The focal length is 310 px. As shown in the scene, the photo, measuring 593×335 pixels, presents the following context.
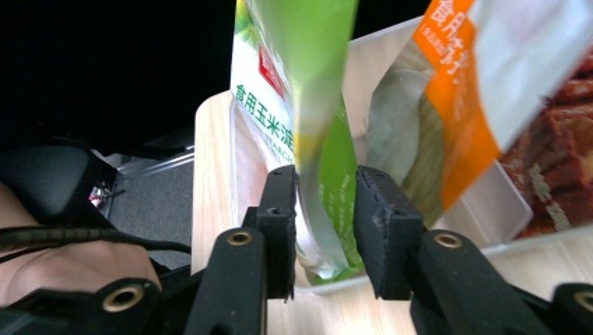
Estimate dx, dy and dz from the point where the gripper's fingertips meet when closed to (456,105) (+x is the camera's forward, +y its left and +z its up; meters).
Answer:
(0.022, -0.063, 0.034)

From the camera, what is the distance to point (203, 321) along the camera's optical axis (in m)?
0.047

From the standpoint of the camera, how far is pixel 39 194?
0.961ft

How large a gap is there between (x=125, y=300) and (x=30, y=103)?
3.838 ft

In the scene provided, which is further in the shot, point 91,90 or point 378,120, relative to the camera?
point 91,90

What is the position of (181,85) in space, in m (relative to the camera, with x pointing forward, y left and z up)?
(0.936, 0.355, 0.253)

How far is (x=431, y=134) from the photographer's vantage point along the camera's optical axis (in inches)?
6.00

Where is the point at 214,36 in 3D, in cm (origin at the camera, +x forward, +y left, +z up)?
(82.5, 22.2, 35.6)

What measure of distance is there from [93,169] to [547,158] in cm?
37.7

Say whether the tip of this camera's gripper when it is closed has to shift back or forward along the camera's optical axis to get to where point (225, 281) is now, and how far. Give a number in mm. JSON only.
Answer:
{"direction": "back", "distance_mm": 56}

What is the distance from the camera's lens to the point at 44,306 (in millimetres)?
107

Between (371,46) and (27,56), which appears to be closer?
(371,46)

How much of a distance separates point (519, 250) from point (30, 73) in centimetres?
112.2

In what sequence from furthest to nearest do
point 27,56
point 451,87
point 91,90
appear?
1. point 91,90
2. point 27,56
3. point 451,87

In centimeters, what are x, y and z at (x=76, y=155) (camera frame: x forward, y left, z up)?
(31.2, 22.7, 1.2)

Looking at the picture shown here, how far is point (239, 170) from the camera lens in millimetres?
190

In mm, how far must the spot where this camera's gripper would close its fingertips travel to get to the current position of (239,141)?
105

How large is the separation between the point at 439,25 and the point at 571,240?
0.160 m

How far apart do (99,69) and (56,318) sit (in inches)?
36.83

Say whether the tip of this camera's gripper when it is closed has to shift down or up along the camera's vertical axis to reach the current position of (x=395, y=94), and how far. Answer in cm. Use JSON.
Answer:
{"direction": "up", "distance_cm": 5.4}

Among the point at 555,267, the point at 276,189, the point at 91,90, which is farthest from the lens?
the point at 91,90

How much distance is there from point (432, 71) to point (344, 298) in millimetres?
160

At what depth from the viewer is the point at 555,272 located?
0.613ft

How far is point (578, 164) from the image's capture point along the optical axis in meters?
0.147

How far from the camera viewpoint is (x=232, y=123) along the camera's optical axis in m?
0.207

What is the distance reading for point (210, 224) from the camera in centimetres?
28.1

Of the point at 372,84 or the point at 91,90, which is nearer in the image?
the point at 372,84
